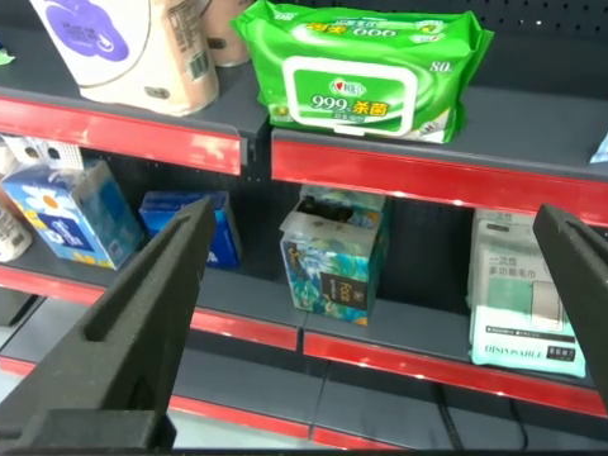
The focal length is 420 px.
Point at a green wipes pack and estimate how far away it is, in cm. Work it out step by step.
Pixel: (365, 71)
Edge pixels: (255, 65), (470, 78)
Size in the image = sqrt((470 - 255)^2 + (78 - 65)^2) = 215 px
Physical size ≈ 18.6 cm
Distance = focal length * physical size / size in the image = 420 * 18.6 / 215 = 36.3 cm
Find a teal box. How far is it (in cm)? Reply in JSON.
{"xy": [70, 200], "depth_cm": 64.3}
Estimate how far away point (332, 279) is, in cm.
62.0
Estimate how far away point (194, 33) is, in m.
0.387
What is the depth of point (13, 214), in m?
0.785
